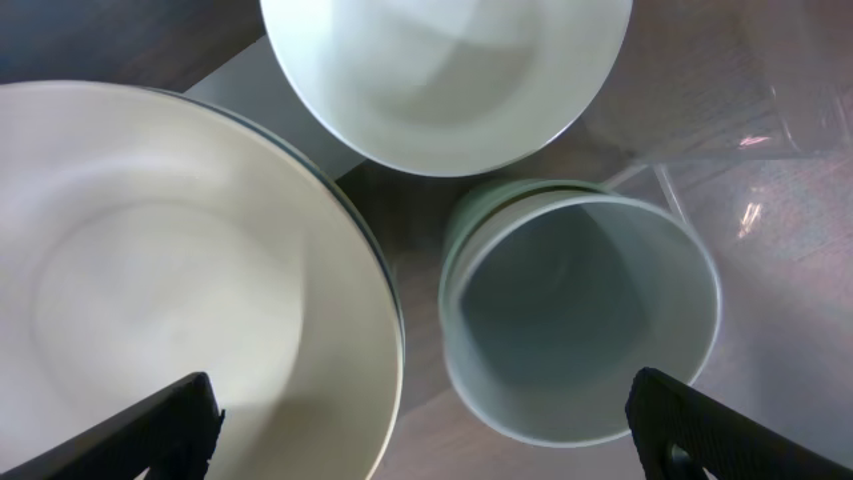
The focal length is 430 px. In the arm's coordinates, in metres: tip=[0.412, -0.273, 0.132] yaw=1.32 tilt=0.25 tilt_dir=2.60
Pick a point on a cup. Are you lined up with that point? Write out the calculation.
Cup: at (555, 259)
Going straight down, the gripper lands at: (408, 249)
Gap right in the picture ≈ 0.077 m
Gap up in the picture ≈ -0.005 m
Picture right, in the arm's axes = (cos(yaw), sin(yaw)) = (cos(1.32), sin(1.32)) = (0.248, 0.969)
Picture up, in the arm's axes = (-sin(yaw), cos(yaw)) = (-0.969, 0.248)
Move = gap right × picture right + gap up × picture up = 0.077 × (0.248, 0.969) + (-0.005) × (-0.969, 0.248) = (0.024, 0.073) m
New position = tip + move = (0.412, -0.273) + (0.024, 0.073) = (0.436, -0.200) m
Distance to move = √(0.024² + 0.073²) = 0.077 m
Lined up (within 0.02 m)? 0.077 ≥ 0.02, so no
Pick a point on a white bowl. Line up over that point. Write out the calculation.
White bowl: at (445, 84)
Going straight down, the gripper lands at: (408, 249)
Gap right in the picture ≈ 0.016 m
Gap up in the picture ≈ 0.078 m
Picture right, in the arm's axes = (cos(yaw), sin(yaw)) = (cos(1.32), sin(1.32)) = (0.248, 0.969)
Picture up, in the arm's axes = (-sin(yaw), cos(yaw)) = (-0.969, 0.248)
Move = gap right × picture right + gap up × picture up = 0.016 × (0.248, 0.969) + 0.078 × (-0.969, 0.248) = (-0.072, 0.035) m
New position = tip + move = (0.412, -0.273) + (-0.072, 0.035) = (0.340, -0.238) m
Distance to move = √((-0.072)² + 0.035²) = 0.080 m
Already lined up (within 0.02 m)? 0.080 ≥ 0.02, so no
